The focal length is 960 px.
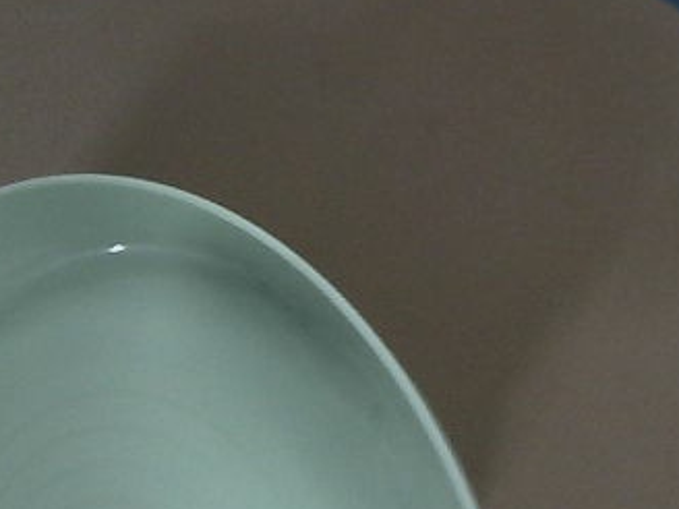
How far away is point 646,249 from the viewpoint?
0.240 m

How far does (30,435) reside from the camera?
0.224 metres

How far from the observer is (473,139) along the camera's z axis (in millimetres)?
253

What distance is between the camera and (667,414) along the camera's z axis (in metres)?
0.237

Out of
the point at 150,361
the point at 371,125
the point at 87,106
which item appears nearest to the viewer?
the point at 150,361

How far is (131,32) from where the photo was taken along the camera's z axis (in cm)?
27.9

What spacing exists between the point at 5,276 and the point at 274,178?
0.239 feet

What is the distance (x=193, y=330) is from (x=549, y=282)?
0.305ft

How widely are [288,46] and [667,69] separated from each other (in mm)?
103

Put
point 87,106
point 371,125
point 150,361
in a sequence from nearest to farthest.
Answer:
point 150,361 < point 371,125 < point 87,106

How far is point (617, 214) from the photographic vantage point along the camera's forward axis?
9.56 inches

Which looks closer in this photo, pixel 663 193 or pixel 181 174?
pixel 663 193

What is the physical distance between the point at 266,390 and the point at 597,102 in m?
0.113

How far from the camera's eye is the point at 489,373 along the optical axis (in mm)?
251

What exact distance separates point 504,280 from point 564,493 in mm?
56

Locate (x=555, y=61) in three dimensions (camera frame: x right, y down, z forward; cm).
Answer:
(5.7, -5.1, 24.8)

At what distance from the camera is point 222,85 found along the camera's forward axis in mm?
271

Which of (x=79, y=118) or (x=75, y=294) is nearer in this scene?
(x=75, y=294)

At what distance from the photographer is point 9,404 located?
0.740ft

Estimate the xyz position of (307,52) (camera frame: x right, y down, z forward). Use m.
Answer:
(-0.009, -0.056, 0.266)

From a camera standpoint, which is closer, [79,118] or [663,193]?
[663,193]

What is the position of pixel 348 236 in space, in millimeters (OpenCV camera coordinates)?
(3, -5, 259)
